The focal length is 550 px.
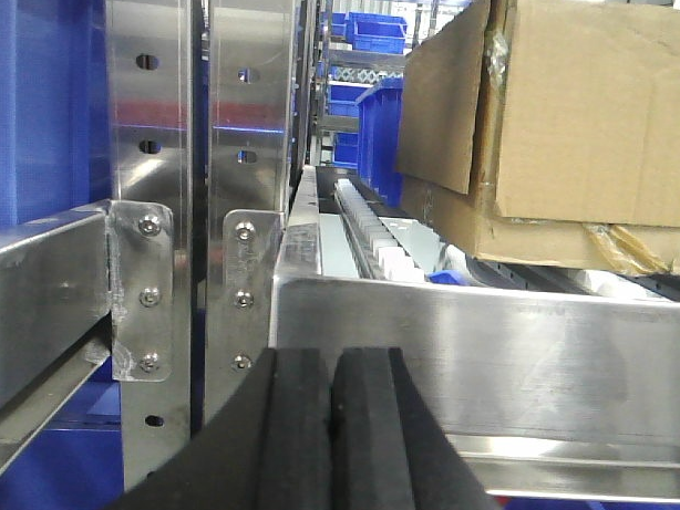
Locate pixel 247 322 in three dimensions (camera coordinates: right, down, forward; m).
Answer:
(-0.062, 0.045, 0.371)

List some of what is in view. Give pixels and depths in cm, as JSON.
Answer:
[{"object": "shelf lip", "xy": [478, 352], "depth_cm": 25.0}]

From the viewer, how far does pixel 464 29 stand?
0.43 metres

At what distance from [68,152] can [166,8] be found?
119 millimetres

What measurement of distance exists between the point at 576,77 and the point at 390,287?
242 mm

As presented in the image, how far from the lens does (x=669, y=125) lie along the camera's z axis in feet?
1.31

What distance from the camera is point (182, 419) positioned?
386 mm

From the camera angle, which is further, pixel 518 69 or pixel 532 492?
pixel 518 69

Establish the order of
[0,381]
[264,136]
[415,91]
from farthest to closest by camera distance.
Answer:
[415,91] → [264,136] → [0,381]

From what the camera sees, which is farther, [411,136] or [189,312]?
[411,136]

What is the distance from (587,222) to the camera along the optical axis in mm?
395

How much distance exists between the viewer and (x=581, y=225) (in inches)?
15.54

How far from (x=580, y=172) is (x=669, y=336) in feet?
0.52

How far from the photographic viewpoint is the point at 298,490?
7.2cm

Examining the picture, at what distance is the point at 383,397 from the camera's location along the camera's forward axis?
95mm

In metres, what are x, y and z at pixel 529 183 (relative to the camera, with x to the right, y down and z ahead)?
(0.131, -0.050, 0.385)

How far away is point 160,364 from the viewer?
37.1 cm

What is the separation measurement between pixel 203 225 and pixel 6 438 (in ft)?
0.50
